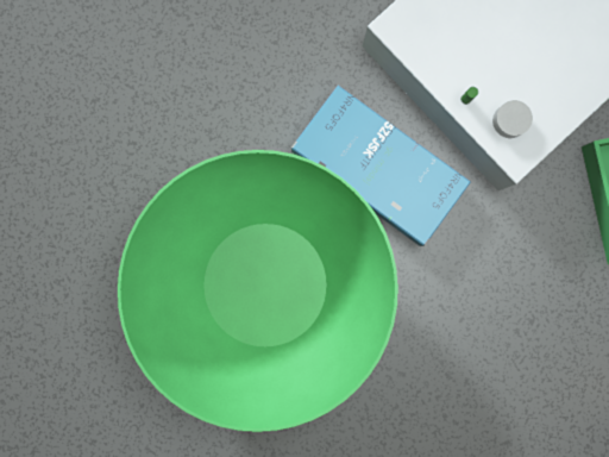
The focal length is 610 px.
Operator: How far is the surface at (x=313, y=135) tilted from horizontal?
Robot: 0 deg
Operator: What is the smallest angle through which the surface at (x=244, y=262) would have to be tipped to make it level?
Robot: 0 deg
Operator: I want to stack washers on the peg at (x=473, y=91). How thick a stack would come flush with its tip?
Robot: 0.014 meters
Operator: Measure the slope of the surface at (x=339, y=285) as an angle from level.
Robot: 53 deg
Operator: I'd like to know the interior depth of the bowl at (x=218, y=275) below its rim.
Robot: 0.057 meters
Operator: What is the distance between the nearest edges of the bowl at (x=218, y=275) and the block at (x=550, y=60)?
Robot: 0.075 meters
